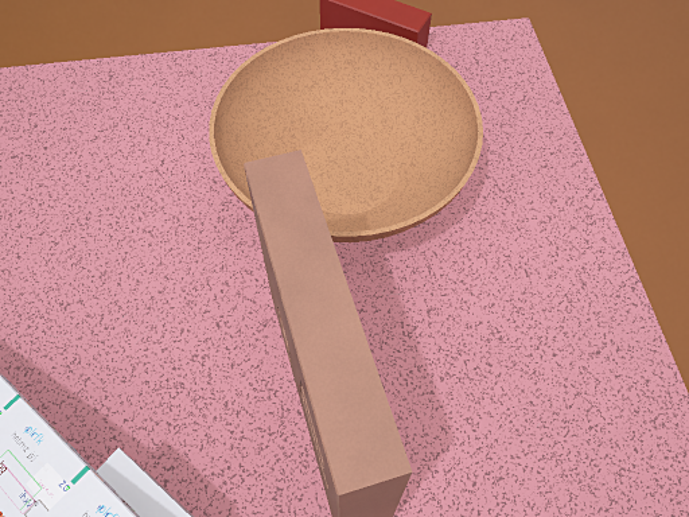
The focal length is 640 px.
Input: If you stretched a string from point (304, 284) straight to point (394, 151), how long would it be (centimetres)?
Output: 17.9
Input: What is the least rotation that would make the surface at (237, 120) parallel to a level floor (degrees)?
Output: 53
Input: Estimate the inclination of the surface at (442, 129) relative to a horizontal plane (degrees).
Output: 45
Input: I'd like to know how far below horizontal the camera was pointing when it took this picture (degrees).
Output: 60
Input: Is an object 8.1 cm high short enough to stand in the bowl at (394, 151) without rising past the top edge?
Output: No.
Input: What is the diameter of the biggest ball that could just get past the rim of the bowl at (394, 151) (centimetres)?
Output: 13.3
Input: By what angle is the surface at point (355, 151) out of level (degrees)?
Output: 0
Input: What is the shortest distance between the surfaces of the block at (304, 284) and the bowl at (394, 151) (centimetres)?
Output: 0.5
